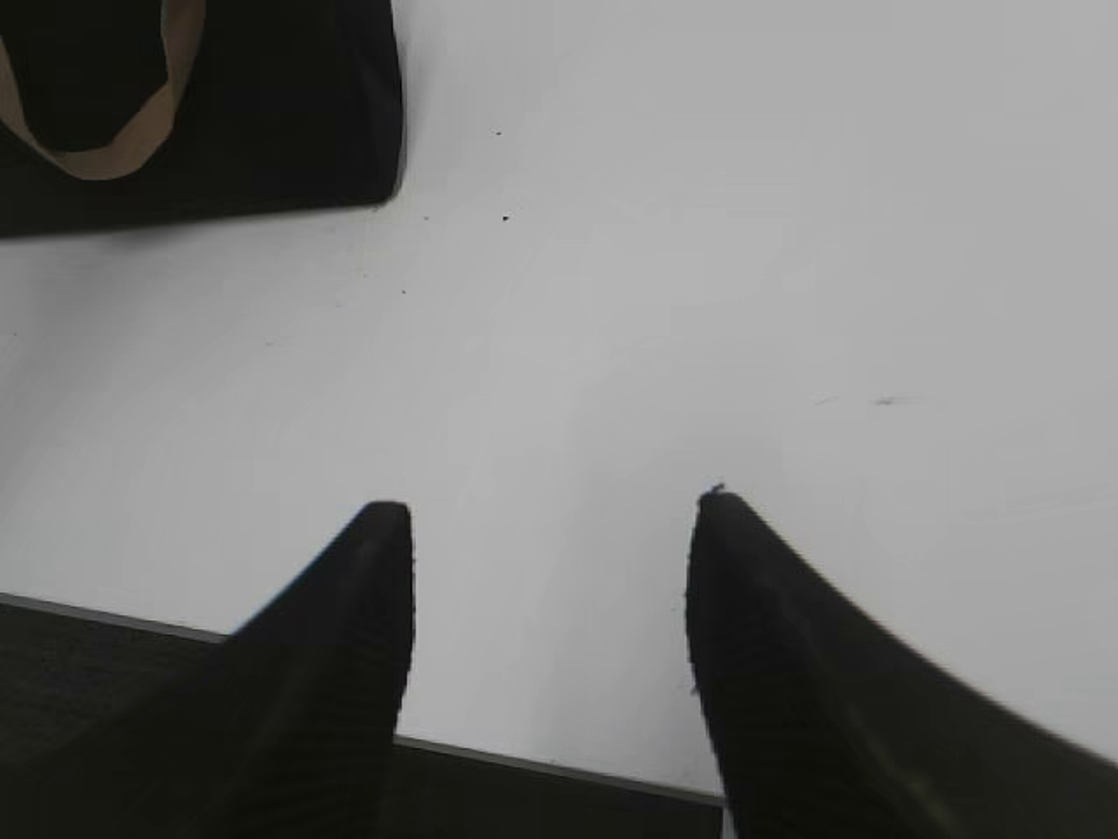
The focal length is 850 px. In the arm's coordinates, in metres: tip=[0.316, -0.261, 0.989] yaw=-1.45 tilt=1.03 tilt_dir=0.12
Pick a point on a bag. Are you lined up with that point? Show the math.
Bag: at (210, 88)
Going straight down, the gripper lands at: (549, 807)
Gap right in the image ~ -0.149 m
Gap up in the image ~ 0.288 m
Image right, in the arm's axes = (cos(yaw), sin(yaw)) = (cos(-1.45), sin(-1.45)) = (0.121, -0.993)
Image up, in the arm's axes = (-sin(yaw), cos(yaw)) = (0.993, 0.121)
Move = gap right * image right + gap up * image up = -0.149 * (0.121, -0.993) + 0.288 * (0.993, 0.121) = (0.268, 0.183) m
New position = tip + move = (0.316, -0.261) + (0.268, 0.183) = (0.584, -0.078) m
Distance to move = sqrt(0.268**2 + 0.183**2) = 0.325 m
Lined up (within 0.02 m)? 0.325 >= 0.02, so no
